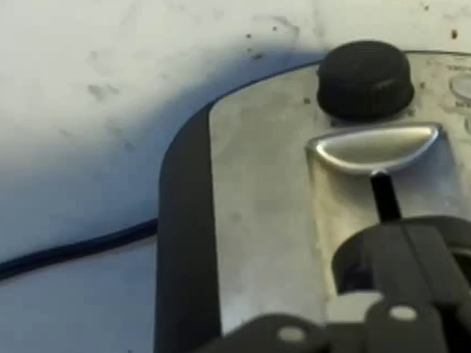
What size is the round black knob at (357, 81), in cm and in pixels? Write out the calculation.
True span ~ 2.7 cm
Edge pixels: (318, 81), (412, 81)
Apparent span = 412 - 318 = 94 px
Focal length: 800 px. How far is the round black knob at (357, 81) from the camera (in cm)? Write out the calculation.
Distance from the camera = focal length * true span / apparent span = 800 * 2.7 / 94 = 23.0 cm
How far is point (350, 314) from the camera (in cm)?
14.2
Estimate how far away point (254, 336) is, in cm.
11.9
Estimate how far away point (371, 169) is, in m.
0.232
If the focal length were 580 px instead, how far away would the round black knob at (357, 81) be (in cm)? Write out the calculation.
Distance from the camera = focal length * true span / apparent span = 580 * 2.7 / 94 = 16.7 cm
